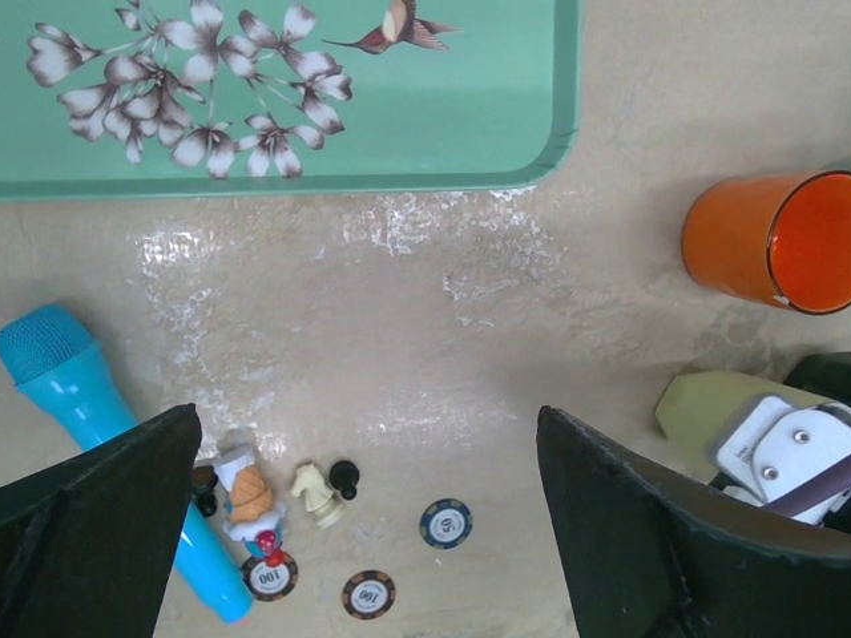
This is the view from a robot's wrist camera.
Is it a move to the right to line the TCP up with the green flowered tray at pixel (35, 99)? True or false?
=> False.
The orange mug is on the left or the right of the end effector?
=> Right.
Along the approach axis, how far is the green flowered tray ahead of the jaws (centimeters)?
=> Roughly 22.7 centimetres.
